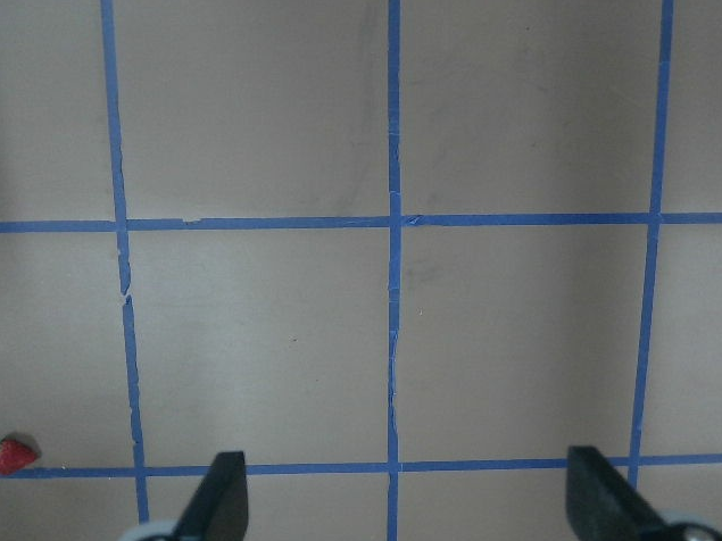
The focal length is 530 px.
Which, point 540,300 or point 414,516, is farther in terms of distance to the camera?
point 414,516

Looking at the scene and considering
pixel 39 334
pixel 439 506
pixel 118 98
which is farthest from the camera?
pixel 439 506

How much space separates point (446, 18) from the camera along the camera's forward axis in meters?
0.447

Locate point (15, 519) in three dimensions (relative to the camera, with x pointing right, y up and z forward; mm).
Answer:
(-338, -245, 513)

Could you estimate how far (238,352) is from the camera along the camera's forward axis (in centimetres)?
49.0

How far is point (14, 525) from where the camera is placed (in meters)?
0.513

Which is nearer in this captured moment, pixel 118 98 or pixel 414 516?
pixel 118 98

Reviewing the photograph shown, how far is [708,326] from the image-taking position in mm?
498

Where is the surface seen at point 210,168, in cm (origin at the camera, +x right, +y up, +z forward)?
(-13.1, 8.9, 46.2)

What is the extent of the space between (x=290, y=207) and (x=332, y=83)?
0.369 feet

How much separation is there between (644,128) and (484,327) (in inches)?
8.90

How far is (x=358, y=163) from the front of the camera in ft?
1.524

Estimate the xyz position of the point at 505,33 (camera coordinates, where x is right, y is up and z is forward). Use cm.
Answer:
(12.3, 20.2, 45.0)

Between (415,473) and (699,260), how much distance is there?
0.335 metres

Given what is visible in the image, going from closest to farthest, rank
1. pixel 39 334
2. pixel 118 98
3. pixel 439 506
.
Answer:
pixel 118 98
pixel 39 334
pixel 439 506

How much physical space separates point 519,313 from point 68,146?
427 millimetres

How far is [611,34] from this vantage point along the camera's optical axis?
0.452m

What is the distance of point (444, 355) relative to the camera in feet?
1.627

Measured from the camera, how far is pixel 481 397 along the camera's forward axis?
1.654 ft

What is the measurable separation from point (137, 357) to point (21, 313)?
0.110 metres

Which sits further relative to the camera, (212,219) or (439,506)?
(439,506)

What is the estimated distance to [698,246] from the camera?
1.589 ft

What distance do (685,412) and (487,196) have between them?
29.2 cm
